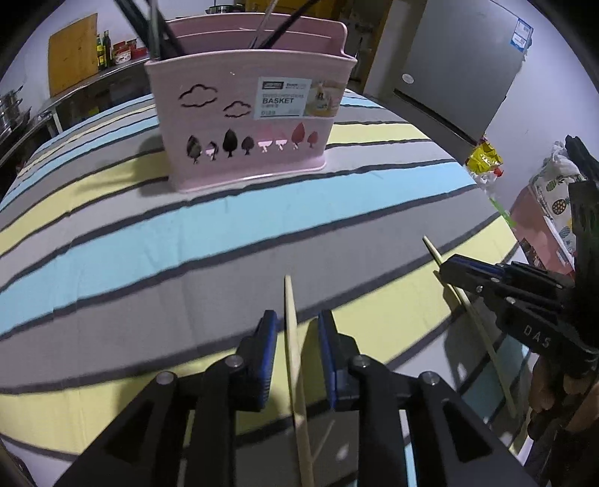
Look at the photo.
**Question:** Tell me how much more distant point (373, 97) is than point (266, 212).
**Answer:** about 214.2 cm

**Question:** Is distance camera to point (397, 315) smaller than 25 cm? Write 1 for yes and 0 for no.
**Answer:** 1

**Question:** Give me the range from the camera to point (441, 201).
**Answer:** about 20.6 cm

